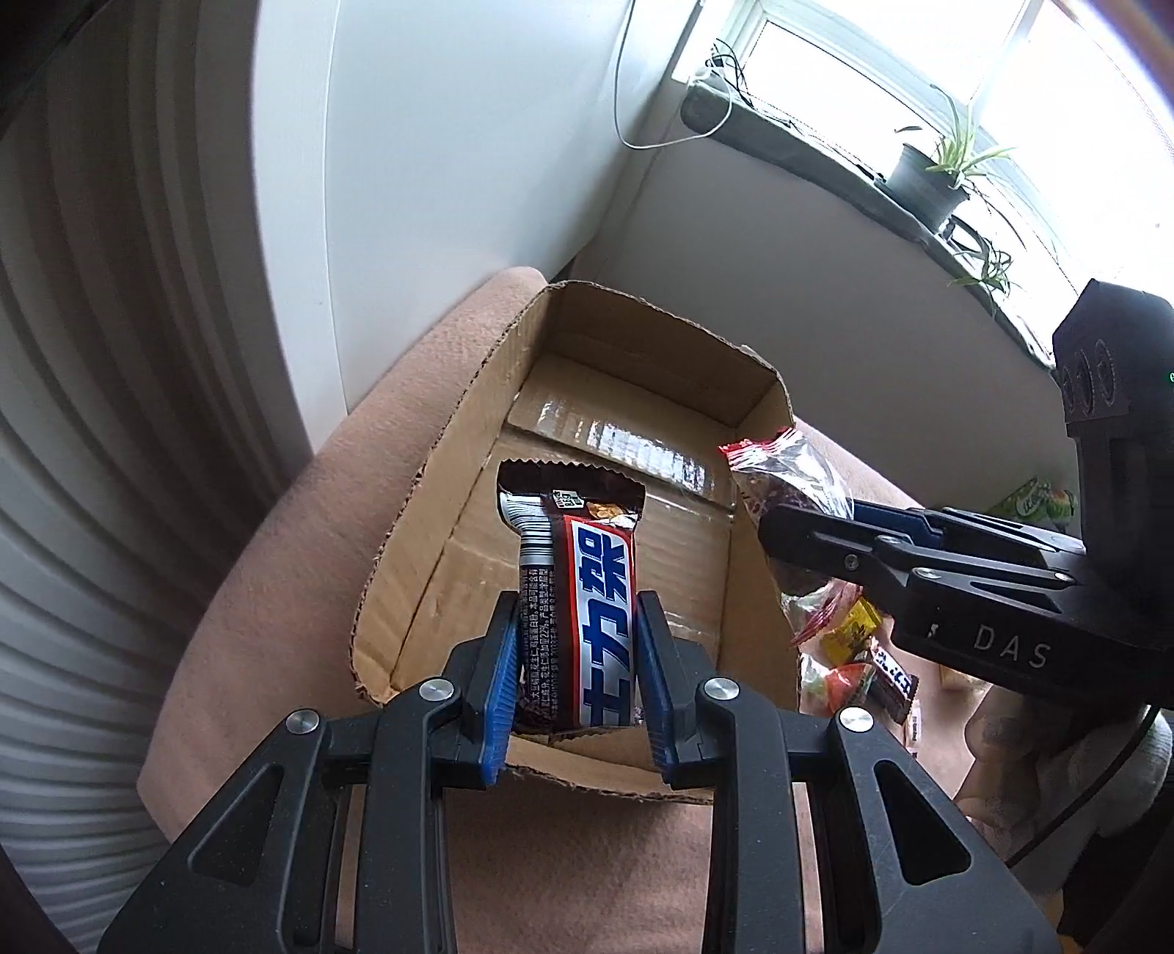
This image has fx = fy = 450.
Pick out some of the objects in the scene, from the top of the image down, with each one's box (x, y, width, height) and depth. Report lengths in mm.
- cardboard box: [351, 282, 446, 517], 308 mm
- yellow candy packet: [817, 597, 65, 71], 248 mm

